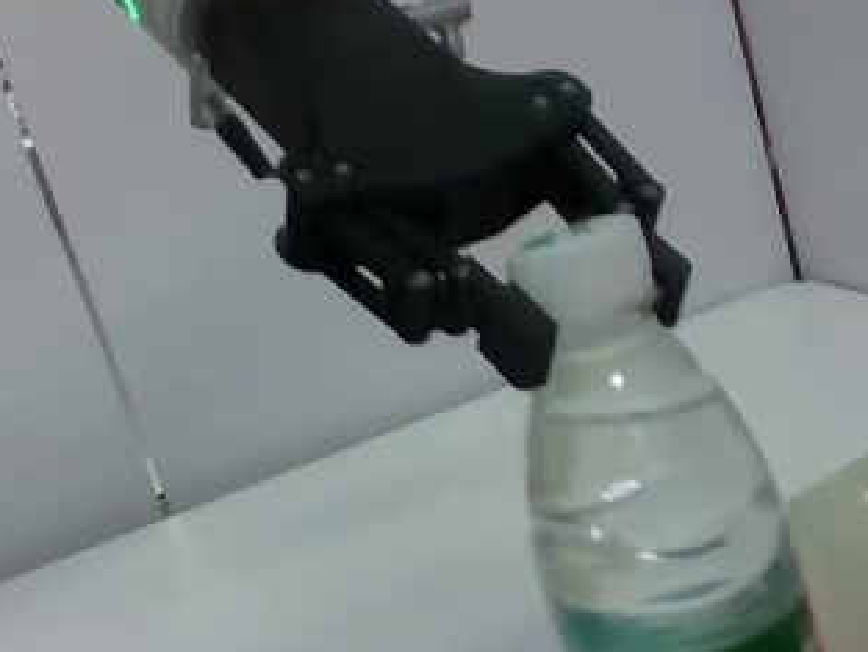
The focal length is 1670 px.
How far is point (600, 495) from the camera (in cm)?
39.9
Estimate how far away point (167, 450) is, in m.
0.95
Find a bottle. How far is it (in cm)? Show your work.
Position in the image: (661, 517)
Edge pixels: (562, 637), (795, 565)
Span in pixels = √((795 − 562)² + (637 − 565)²) = 244 px
Real span ≈ 5.9 cm
Depth = focal length × real span / span in pixels = 1670 × 5.9 / 244 = 40.4 cm
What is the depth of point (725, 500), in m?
0.40
